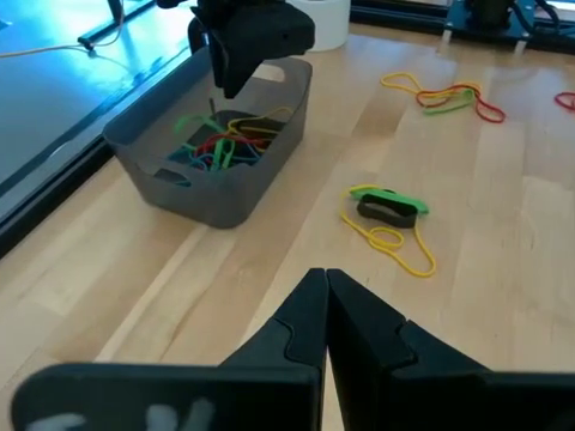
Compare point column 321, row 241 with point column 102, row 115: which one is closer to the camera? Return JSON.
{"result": "point column 321, row 241"}
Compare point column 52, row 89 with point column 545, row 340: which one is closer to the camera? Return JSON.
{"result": "point column 545, row 340"}
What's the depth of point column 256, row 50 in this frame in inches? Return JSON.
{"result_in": 11.9}
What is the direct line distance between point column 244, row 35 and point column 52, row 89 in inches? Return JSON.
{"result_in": 96.6}
